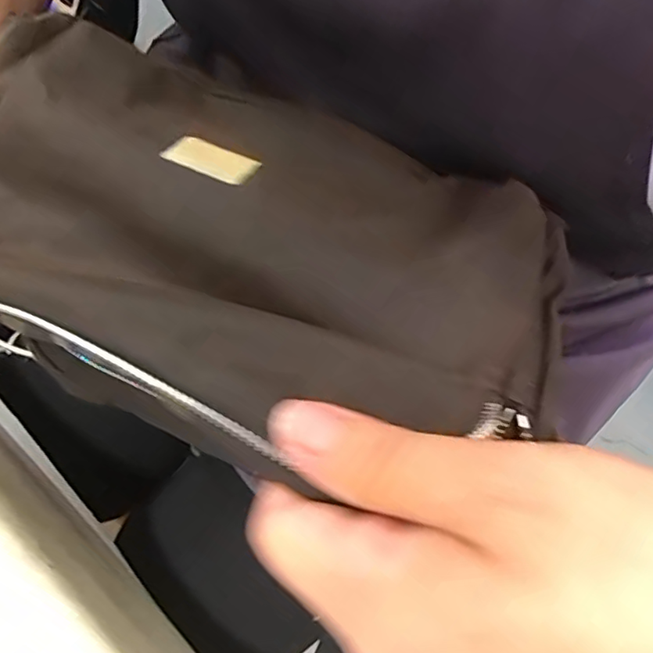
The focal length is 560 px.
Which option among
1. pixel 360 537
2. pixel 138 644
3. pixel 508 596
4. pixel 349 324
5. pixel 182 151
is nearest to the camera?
pixel 508 596

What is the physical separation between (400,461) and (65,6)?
13.71 inches

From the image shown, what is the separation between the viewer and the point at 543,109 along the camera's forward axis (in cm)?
16.7

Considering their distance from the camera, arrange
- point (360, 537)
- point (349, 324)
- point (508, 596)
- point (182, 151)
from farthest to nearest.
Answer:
1. point (182, 151)
2. point (349, 324)
3. point (360, 537)
4. point (508, 596)

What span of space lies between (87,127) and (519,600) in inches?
8.04

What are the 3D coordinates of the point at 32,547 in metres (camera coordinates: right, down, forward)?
(-0.119, 0.091, 0.232)

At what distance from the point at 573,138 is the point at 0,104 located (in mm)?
201

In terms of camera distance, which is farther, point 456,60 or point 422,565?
point 456,60

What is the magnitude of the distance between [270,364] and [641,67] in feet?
0.411

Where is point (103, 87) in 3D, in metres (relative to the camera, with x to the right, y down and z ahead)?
(-0.081, -0.087, 0.221)

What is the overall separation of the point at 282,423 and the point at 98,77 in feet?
0.530

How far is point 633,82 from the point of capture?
14.6cm

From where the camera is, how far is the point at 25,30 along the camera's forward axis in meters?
0.230

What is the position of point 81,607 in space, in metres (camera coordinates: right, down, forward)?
(-0.097, 0.114, 0.226)

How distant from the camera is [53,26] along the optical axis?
23.7 cm

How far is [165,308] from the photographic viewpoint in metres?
0.177

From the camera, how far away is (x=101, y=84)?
0.726ft

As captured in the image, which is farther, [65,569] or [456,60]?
[65,569]

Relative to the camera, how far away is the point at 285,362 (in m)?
0.162

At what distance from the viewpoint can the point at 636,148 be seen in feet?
0.527

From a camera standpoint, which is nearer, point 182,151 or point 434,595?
point 434,595

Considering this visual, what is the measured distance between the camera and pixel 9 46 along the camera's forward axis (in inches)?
8.90
